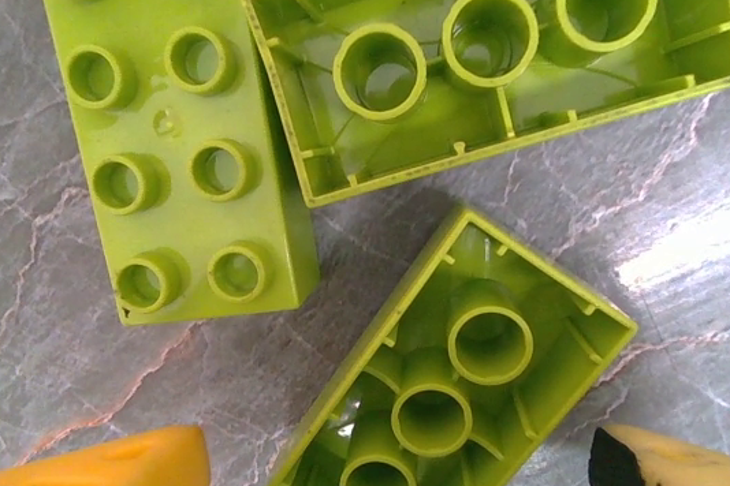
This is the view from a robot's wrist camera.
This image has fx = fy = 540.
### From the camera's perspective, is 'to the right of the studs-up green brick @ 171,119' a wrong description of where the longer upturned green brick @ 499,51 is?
no

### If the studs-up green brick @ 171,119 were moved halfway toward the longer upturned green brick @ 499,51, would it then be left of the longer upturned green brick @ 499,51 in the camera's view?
yes

